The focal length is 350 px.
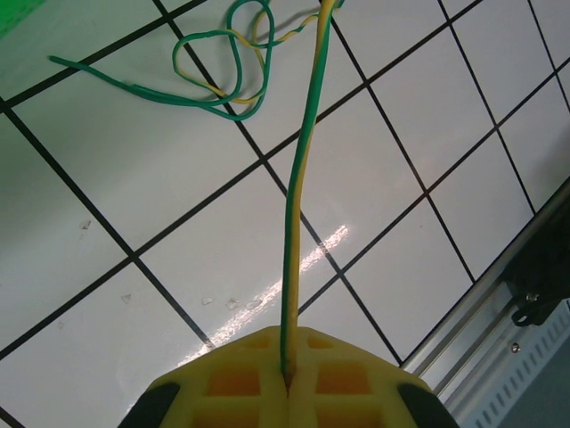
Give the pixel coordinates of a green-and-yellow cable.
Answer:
[297,197]

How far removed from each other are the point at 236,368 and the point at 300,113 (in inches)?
7.75

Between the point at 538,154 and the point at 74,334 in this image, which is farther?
the point at 538,154

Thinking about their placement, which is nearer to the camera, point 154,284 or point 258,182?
point 154,284

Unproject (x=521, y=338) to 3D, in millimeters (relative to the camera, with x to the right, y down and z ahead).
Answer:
(232, 119, 339)

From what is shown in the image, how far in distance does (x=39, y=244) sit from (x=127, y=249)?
0.04m

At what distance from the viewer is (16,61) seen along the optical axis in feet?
0.59

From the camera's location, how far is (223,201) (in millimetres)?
223

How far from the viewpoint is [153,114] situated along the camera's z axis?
0.671 ft

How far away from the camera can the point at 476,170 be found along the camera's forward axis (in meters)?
0.31

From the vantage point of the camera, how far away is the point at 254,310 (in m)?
0.23

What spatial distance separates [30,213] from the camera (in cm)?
18.4

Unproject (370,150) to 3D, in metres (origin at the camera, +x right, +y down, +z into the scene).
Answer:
(0.065, -0.049, 0.263)

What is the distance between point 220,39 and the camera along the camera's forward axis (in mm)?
217

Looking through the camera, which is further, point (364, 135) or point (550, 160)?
point (550, 160)

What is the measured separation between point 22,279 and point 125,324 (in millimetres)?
58

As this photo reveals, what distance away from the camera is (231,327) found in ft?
0.75

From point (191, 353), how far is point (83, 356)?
2.39 inches
